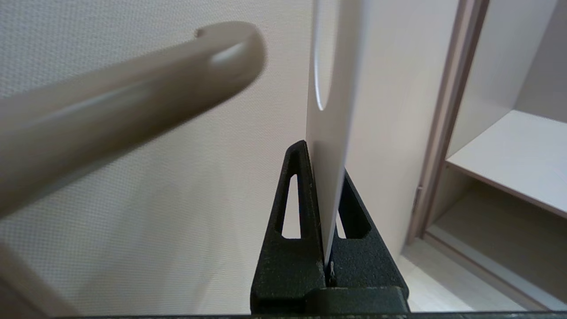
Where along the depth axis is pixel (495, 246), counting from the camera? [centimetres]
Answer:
Looks like 100.9 cm.
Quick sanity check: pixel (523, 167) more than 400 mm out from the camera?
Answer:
Yes.
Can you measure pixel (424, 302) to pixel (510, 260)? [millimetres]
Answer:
That's roughly 334 mm.
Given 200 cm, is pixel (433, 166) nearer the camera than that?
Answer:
Yes.
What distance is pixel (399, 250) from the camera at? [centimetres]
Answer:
103.9 cm from the camera.
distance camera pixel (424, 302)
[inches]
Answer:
It's roughly 37.4 in from the lens.
